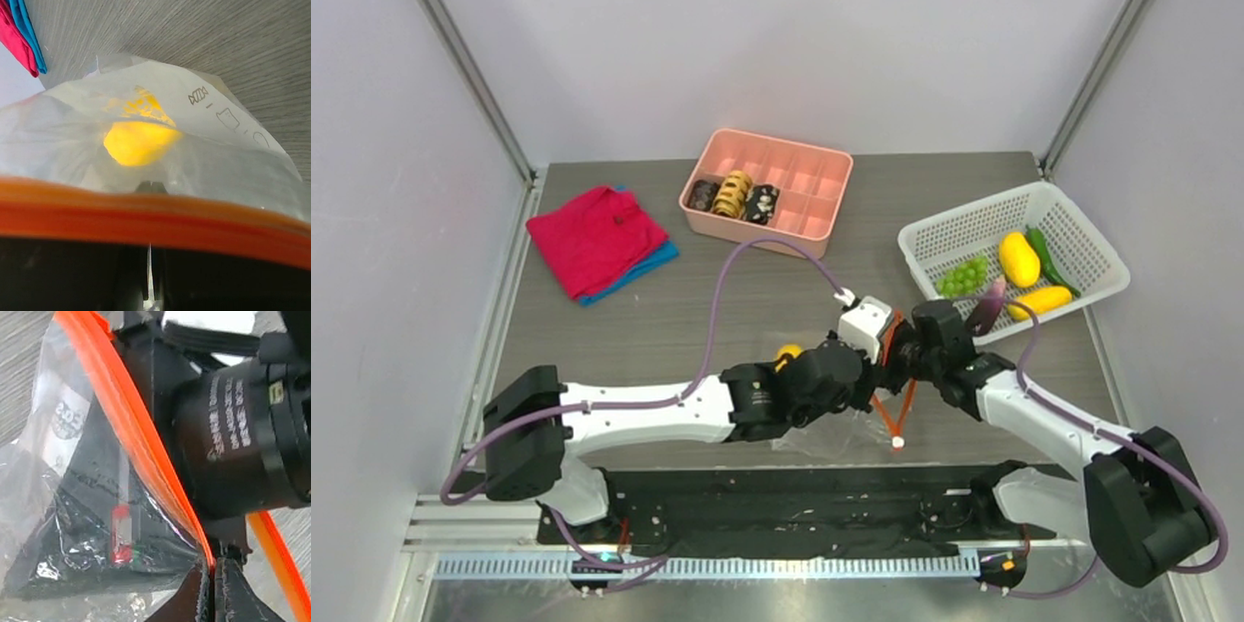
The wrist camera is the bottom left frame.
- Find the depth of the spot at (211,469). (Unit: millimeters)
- 164 mm or so.
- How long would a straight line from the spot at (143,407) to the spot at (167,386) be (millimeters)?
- Roughly 19 mm.
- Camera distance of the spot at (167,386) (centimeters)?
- 17.7 cm.
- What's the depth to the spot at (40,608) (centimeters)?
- 29.3 cm, roughly.
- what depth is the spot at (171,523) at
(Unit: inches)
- The spot at (171,523) sits about 6.2 in away.
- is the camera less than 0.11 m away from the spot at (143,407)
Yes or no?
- no
